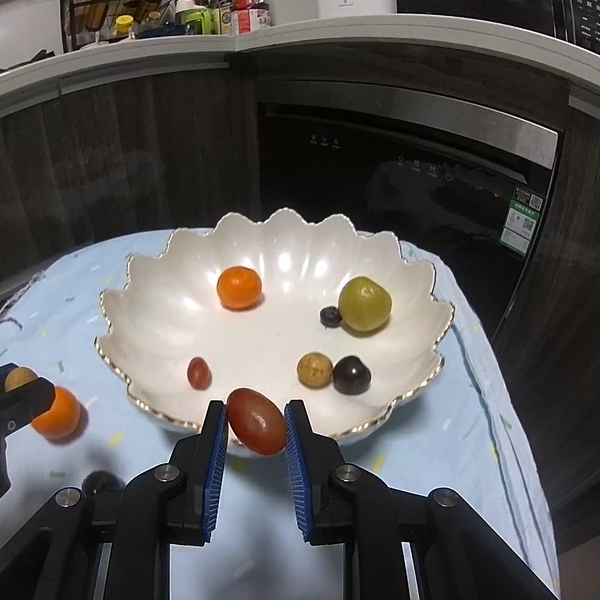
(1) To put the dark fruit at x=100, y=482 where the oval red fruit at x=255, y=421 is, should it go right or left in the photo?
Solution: right
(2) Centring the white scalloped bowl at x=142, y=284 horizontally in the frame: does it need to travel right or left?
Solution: right
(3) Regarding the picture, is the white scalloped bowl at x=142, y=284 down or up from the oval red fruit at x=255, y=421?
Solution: up
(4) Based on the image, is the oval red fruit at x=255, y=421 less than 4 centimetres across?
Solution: yes
